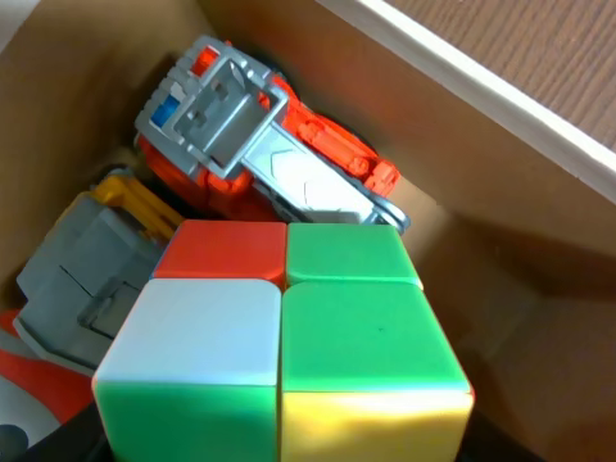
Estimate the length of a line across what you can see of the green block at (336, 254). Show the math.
Physical span ≈ 2.4 cm
Endpoints: (288, 254), (407, 254)
Span in the image = 407 − 288 = 119 px
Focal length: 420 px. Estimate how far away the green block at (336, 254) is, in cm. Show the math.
Depth = focal length × physical span / span in the image = 420 × 2.4 / 119 = 8.5 cm
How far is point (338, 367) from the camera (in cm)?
6.1
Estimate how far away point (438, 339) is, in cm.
6.6
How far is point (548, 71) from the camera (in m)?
0.176
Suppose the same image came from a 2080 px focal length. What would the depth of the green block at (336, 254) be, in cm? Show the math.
Depth = focal length × physical span / span in the image = 2080 × 2.4 / 119 = 41.9 cm
